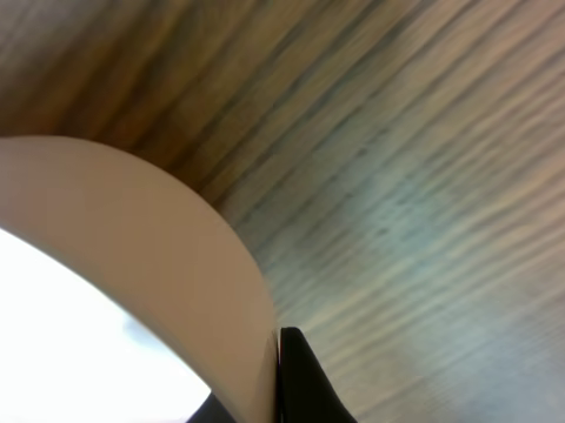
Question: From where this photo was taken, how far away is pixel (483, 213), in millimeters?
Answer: About 143 mm

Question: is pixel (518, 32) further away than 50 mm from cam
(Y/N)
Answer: Y

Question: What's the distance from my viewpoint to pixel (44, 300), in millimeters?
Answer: About 108 mm

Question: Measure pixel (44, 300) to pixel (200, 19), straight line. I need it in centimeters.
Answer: About 9.1 cm

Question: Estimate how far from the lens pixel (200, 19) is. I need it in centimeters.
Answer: About 10.1 cm

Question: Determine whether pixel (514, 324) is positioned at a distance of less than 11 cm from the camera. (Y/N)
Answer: N

